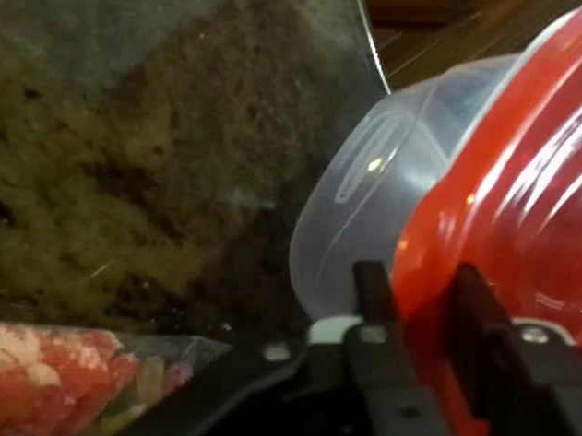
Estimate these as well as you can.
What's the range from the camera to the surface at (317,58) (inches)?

9.7 in.

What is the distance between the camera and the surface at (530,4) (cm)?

46.0 cm.

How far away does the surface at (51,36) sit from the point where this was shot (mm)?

185 mm.

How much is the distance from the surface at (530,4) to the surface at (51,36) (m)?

0.368 m.

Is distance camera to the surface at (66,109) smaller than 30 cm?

Yes.

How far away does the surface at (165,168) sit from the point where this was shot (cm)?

21.7 cm.

